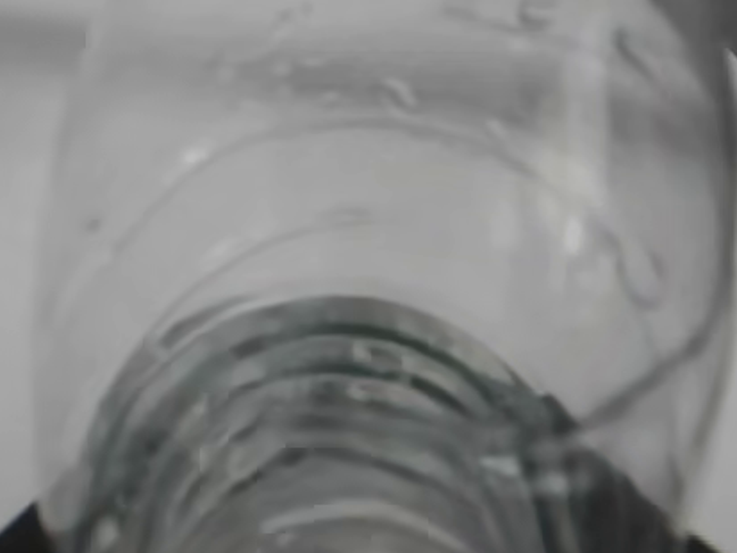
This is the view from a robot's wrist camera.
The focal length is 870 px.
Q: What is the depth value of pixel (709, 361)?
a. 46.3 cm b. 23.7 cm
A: b
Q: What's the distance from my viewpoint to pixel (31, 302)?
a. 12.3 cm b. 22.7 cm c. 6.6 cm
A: b
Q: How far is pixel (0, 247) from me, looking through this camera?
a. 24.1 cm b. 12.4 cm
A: a
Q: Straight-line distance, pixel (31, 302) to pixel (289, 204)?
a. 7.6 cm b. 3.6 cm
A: a
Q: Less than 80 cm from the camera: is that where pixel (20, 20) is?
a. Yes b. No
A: a
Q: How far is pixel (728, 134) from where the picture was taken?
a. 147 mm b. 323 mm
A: b
